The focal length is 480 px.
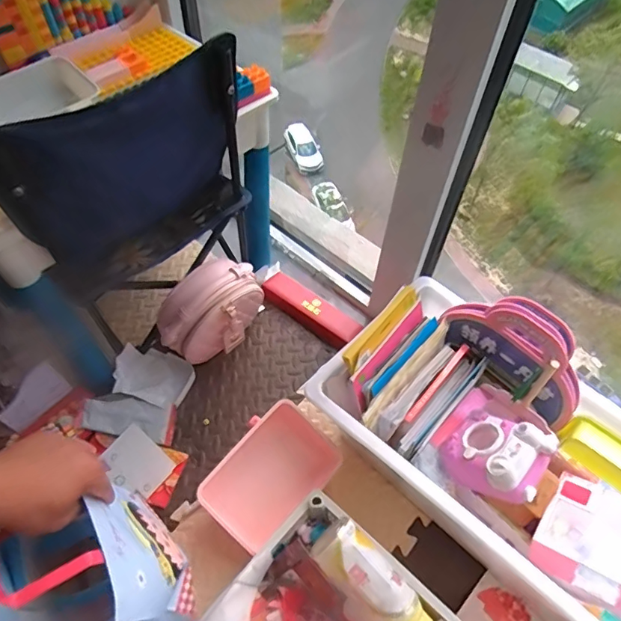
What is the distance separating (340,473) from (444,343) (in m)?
0.272

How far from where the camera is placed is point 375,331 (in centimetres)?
68.3

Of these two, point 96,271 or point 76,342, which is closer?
point 96,271

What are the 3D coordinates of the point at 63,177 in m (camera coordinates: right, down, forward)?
(-0.263, -0.141, 0.511)

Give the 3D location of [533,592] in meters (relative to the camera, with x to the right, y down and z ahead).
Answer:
(0.318, 0.403, 0.687)

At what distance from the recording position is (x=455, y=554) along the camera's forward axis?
72.3 cm

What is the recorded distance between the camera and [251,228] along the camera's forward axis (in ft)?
2.921

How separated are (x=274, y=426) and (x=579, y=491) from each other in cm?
43.8

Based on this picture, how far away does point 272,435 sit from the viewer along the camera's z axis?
73.0 cm

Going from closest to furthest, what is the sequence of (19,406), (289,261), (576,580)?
(576,580) → (19,406) → (289,261)

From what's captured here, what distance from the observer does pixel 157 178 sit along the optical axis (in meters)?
0.616

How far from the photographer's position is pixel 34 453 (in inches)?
18.58

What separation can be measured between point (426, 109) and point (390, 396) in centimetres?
37.9

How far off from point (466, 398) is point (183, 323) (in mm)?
456

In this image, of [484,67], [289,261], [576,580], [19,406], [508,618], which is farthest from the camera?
[289,261]

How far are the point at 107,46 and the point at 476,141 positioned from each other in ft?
1.966

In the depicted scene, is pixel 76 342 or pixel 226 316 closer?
pixel 226 316

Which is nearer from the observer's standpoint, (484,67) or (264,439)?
(484,67)

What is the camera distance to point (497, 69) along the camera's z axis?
1.732 feet

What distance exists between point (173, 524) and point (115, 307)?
423mm

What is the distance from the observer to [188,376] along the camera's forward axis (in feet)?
2.850

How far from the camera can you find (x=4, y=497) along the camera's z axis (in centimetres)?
42.7

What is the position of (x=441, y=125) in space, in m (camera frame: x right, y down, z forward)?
(0.160, -0.225, 0.585)
